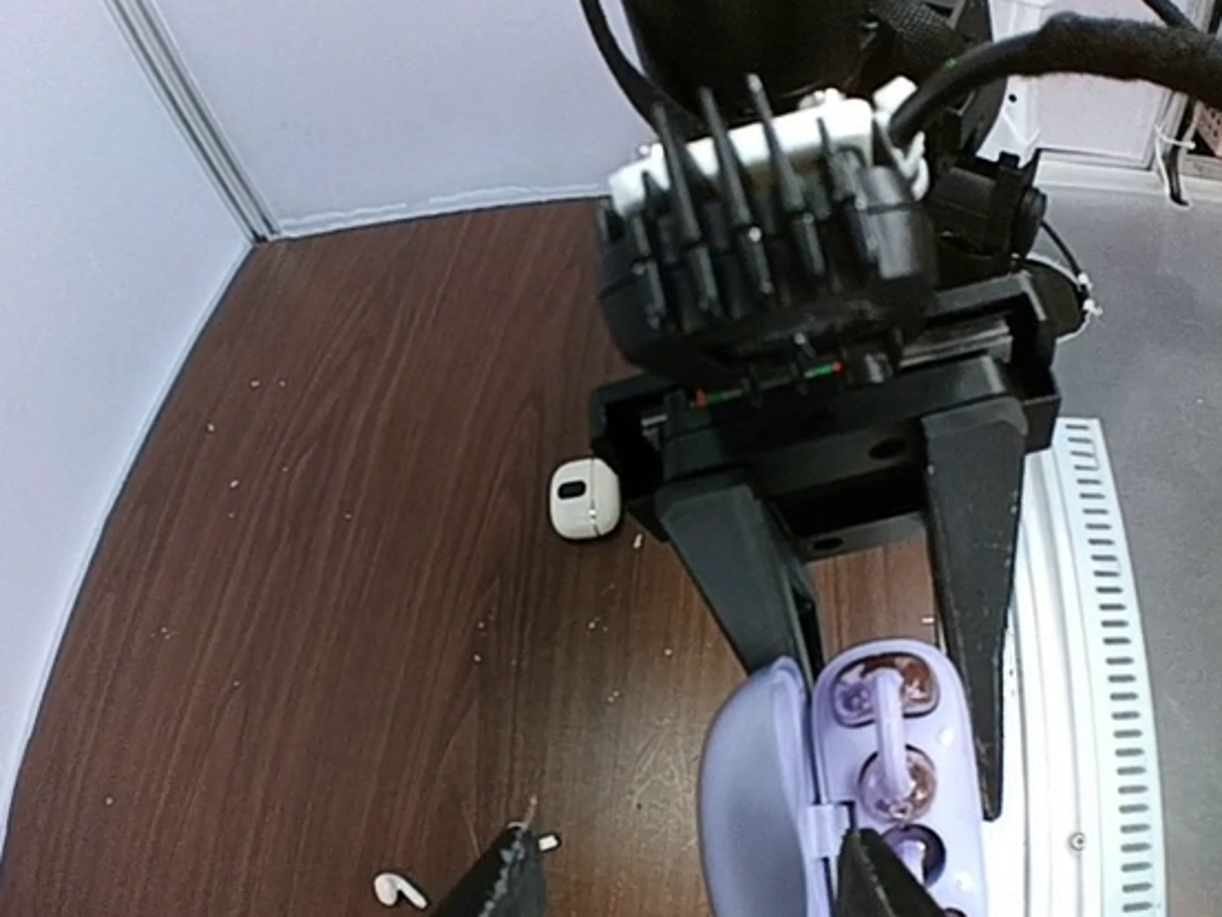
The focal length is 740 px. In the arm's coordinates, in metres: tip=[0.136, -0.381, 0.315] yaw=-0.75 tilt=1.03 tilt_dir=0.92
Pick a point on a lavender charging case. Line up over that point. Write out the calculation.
Lavender charging case: at (778, 787)
Going straight down, the gripper lands at: (705, 873)
Offset right in the image ≈ 0.012 m
Offset up in the image ≈ 0.012 m
Image right, in the arm's axes = (cos(yaw), sin(yaw)) = (cos(-0.75), sin(-0.75)) = (0.732, -0.682)
Image up, in the arm's axes = (-sin(yaw), cos(yaw)) = (0.682, 0.732)
Move = offset right · image right + offset up · image up = 0.012 · (0.732, -0.682) + 0.012 · (0.682, 0.732) = (0.017, 0.001) m
Target = tip + move = (0.136, -0.381) + (0.017, 0.001) = (0.153, -0.380) m
Distance to move = √(0.017² + 0.001²) = 0.017 m
Lined up to begin with (within 0.02 m)? 0.017 < 0.02, so yes
